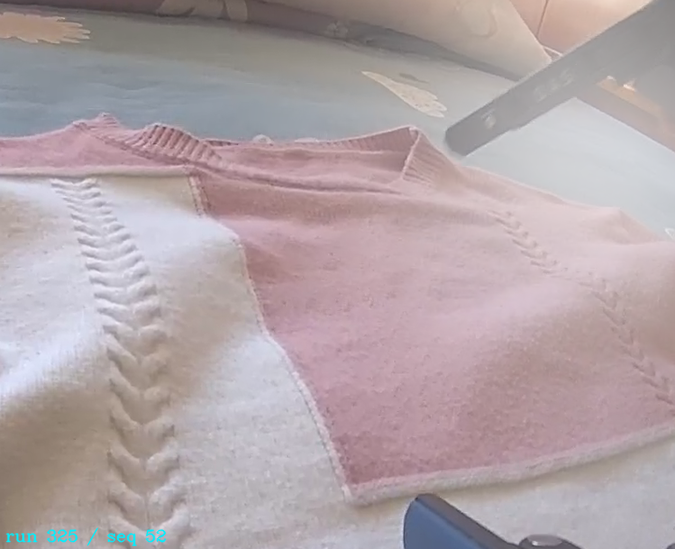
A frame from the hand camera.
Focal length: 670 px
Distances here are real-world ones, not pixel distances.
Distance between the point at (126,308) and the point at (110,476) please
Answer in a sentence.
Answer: distance from the point at (126,308) to the point at (110,476) is roughly 2.7in
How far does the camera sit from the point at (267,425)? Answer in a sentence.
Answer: Judging by eye, the point at (267,425) is 7.3in from the camera.
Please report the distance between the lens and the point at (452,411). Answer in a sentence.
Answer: From where the picture was taken, the point at (452,411) is about 8.6in away.
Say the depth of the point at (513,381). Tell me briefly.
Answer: From the lens, the point at (513,381) is about 9.5in away.
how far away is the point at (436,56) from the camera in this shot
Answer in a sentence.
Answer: In this image, the depth of the point at (436,56) is roughly 39.1in.
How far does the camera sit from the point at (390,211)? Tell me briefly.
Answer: Measured from the camera, the point at (390,211) is 13.8in away.
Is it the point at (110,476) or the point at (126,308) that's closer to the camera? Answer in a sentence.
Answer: Comparing the point at (110,476) with the point at (126,308), the nearer to the camera is the point at (110,476).
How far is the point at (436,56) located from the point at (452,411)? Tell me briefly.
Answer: Straight-line distance, the point at (436,56) to the point at (452,411): 34.3in.
